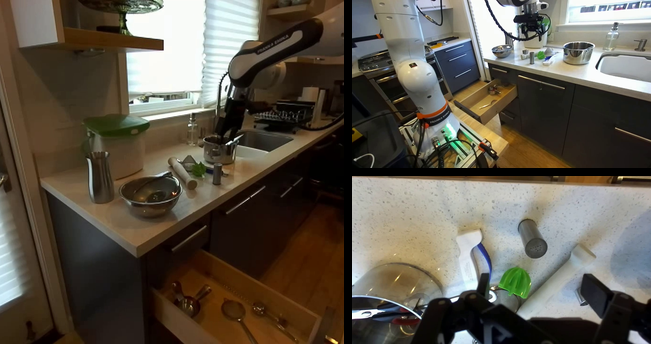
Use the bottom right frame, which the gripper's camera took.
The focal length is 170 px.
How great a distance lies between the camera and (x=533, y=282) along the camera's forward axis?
0.373 m

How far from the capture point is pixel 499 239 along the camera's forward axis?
316mm

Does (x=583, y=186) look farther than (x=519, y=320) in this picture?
Yes

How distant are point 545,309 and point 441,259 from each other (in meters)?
0.268

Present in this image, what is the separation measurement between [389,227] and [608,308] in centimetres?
33.4

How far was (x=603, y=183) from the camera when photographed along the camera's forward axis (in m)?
0.343

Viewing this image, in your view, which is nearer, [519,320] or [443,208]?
[519,320]

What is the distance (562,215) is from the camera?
0.297 m

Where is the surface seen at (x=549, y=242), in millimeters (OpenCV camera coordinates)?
(89, -34, 323)

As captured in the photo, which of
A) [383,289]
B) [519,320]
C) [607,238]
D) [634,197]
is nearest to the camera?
[519,320]

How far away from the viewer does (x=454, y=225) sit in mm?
299

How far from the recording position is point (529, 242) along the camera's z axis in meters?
0.233

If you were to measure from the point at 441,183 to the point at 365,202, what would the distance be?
12.7 centimetres

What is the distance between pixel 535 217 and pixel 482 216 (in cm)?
9.1

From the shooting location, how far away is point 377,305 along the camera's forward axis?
0.990ft

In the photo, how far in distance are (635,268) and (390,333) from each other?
1.733ft

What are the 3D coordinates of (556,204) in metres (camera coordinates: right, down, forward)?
(0.089, -0.095, 0.286)

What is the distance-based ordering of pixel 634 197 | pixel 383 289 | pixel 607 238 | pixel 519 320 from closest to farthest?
pixel 519 320 → pixel 383 289 → pixel 634 197 → pixel 607 238

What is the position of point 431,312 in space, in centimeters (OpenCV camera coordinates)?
(-4.1, 2.9, 9.8)

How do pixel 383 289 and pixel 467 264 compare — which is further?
pixel 467 264

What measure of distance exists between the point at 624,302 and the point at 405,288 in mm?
294

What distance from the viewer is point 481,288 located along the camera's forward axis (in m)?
0.128

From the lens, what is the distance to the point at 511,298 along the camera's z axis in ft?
1.233
